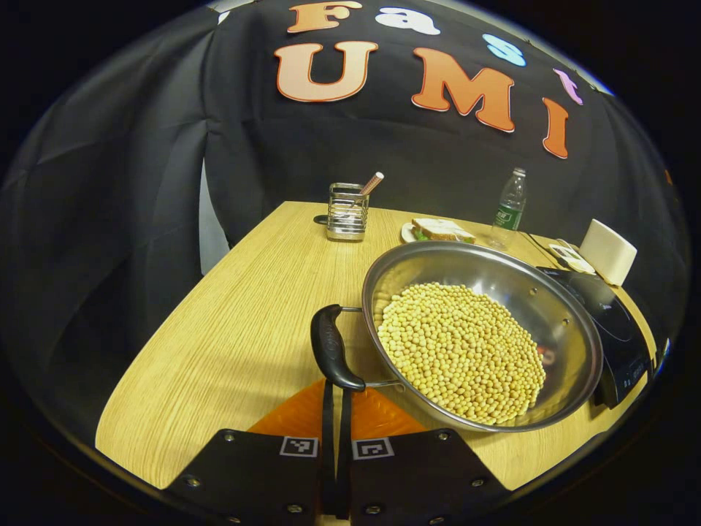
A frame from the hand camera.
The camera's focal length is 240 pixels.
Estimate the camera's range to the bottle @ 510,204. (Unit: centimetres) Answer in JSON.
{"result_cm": 41.7}

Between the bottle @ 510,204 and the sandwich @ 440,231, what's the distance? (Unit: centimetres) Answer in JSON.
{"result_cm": 20.4}

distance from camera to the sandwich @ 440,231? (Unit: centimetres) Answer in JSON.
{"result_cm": 41.3}

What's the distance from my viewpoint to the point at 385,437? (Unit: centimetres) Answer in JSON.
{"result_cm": 7.0}

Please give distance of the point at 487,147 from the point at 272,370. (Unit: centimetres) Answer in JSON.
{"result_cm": 80.2}

